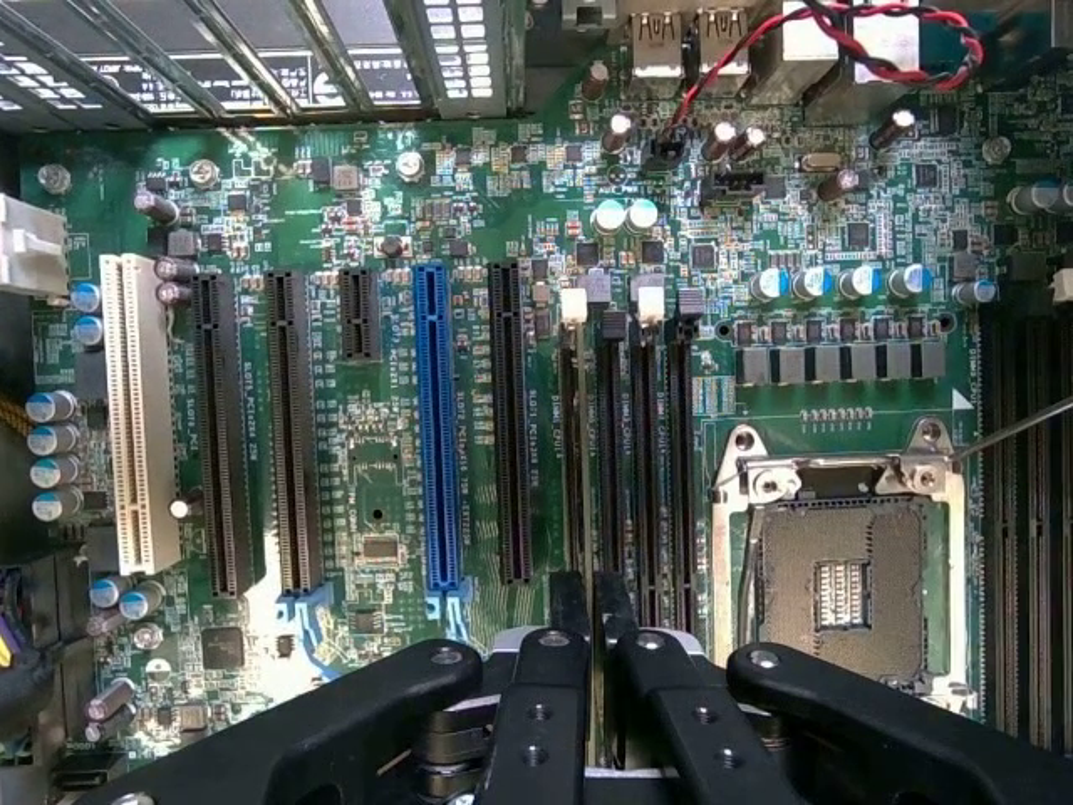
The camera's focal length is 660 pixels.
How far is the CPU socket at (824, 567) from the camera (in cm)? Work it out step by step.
Actual size ≈ 7.8 cm
Edges: (713, 571), (966, 562)
Size in pixels = √((966 - 713)² + (571 - 562)²) = 253 px
Depth = focal length · actual size / size in pixels = 660 · 7.8 / 253 = 20.3 cm
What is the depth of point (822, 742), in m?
0.093
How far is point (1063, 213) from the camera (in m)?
0.195
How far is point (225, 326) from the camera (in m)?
0.184
